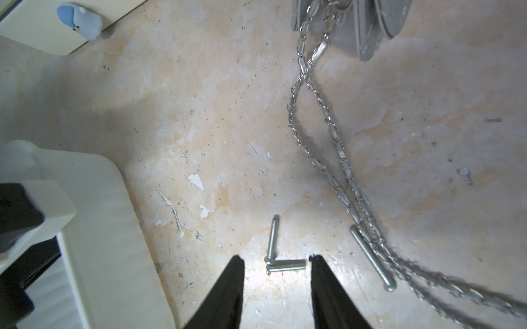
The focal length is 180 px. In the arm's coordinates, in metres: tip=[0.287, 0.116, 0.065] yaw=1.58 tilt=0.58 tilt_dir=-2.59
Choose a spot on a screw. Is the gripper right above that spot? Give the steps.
Screw: at (269, 258)
Where the gripper would land: (289, 232)
Offset right in the image ≈ -0.016 m
Offset up in the image ≈ -0.020 m
Image right, in the arm's axes = (cos(yaw), sin(yaw)) = (cos(1.58), sin(1.58)) = (-0.009, 1.000)
Image up, in the arm's axes = (-sin(yaw), cos(yaw)) = (-1.000, -0.009)
Move = offset right · image right + offset up · image up = -0.016 · (-0.009, 1.000) + (-0.020) · (-1.000, -0.009) = (0.020, -0.016) m
Goal = tip + move = (0.287, 0.116) + (0.020, -0.016) = (0.307, 0.100) m
Distance to move = √(0.020² + (-0.016)²) = 0.026 m
Lined up (within 0.02 m)? 0.026 ≥ 0.02, so no
